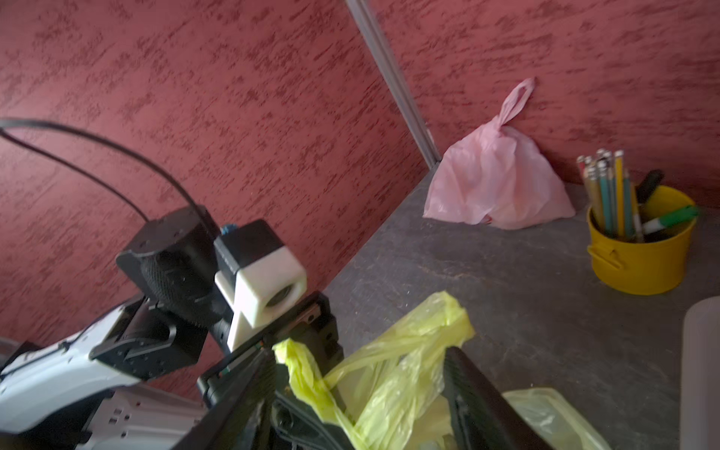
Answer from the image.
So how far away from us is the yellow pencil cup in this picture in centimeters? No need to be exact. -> The depth is 33 centimeters.
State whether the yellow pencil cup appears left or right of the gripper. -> Should be right.
